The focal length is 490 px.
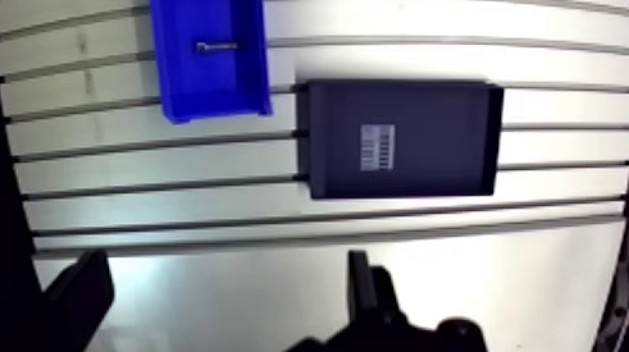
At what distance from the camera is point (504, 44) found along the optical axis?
1.679 ft

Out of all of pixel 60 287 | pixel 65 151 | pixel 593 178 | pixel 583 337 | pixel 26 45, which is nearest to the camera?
pixel 60 287

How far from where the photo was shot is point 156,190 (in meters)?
0.55

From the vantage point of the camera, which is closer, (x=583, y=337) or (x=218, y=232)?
(x=218, y=232)

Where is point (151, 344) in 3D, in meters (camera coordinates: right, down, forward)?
(-0.217, 0.223, 0.600)

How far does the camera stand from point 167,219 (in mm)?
555

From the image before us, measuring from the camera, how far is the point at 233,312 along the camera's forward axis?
589mm

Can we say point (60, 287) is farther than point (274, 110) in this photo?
No

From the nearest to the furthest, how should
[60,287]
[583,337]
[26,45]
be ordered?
[60,287] < [26,45] < [583,337]

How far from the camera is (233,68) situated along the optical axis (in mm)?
502

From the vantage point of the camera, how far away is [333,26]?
496mm

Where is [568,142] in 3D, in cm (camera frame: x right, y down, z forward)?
(31.4, -4.5, 55.0)

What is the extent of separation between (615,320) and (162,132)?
689 mm

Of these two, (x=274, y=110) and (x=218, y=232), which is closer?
(x=274, y=110)

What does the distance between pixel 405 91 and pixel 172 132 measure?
0.840 ft

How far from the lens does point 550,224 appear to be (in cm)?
58.0

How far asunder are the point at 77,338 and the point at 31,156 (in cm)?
47.7

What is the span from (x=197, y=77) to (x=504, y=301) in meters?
0.47

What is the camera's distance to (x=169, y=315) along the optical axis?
587mm

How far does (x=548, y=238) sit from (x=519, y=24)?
27.4cm

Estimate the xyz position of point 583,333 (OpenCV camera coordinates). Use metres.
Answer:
(0.408, 0.233, 0.634)

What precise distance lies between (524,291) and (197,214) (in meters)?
0.43

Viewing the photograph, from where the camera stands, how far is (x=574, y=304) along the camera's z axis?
2.020 feet
